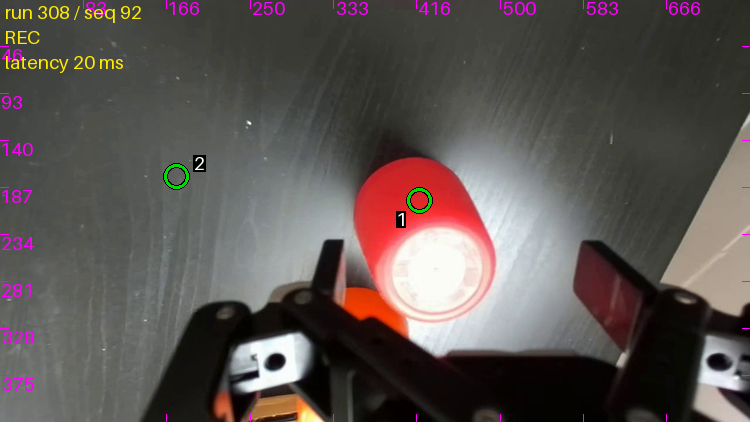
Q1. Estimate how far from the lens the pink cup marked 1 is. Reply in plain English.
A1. The camera is 20.3 cm from the pink cup marked 1.

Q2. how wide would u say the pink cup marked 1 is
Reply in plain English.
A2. roughly 5.7 cm

